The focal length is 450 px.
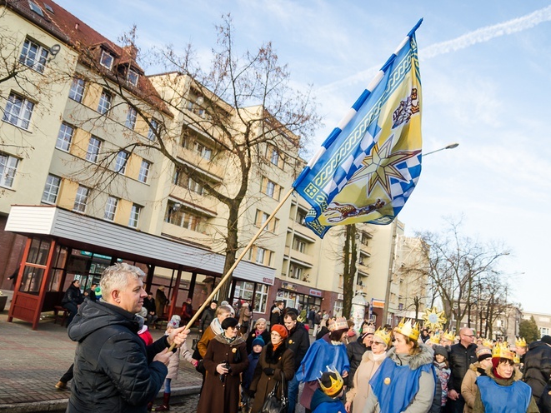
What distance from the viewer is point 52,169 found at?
27.1m

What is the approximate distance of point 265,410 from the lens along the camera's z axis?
6304 mm

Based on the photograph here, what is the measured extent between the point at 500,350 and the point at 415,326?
113 centimetres

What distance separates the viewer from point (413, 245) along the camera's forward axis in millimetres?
71852

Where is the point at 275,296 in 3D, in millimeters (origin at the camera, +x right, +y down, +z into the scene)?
(4, 9034, 44626)

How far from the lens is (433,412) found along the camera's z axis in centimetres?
596

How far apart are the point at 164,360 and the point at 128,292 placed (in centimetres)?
87

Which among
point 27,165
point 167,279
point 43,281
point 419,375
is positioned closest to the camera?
point 419,375

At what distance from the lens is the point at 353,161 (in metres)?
6.47

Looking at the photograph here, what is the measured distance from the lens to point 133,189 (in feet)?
106

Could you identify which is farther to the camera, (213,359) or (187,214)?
(187,214)

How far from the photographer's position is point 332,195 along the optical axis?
6387 millimetres

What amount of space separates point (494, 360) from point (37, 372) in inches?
310

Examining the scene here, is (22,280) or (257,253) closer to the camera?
(22,280)

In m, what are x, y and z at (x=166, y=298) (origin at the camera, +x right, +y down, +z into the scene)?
(-5.26, 4.44, 21.51)

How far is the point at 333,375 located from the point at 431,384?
126cm

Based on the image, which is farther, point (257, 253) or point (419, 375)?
point (257, 253)

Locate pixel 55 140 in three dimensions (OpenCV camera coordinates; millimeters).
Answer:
(-13139, -3959, 26612)

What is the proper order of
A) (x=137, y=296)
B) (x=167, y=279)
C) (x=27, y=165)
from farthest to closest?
(x=167, y=279) > (x=27, y=165) > (x=137, y=296)

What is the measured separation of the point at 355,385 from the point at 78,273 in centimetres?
1431

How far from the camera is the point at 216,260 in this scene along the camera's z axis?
21.7 m

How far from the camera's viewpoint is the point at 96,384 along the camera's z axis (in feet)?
9.30

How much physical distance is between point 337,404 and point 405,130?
4.15m
